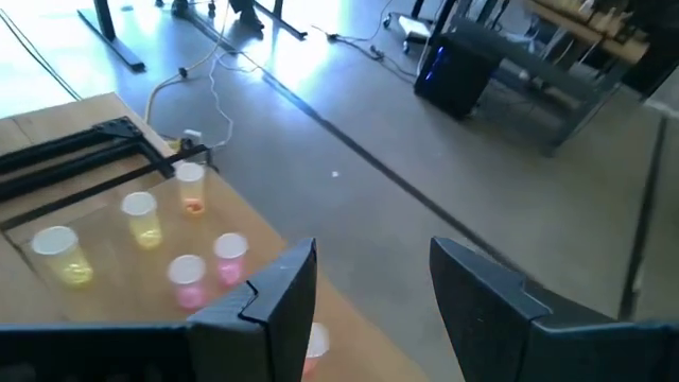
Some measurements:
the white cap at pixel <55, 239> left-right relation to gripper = left
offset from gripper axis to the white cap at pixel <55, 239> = left by 9.4 in; down by 2.9 in
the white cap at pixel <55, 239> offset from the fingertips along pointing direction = 5.5 in
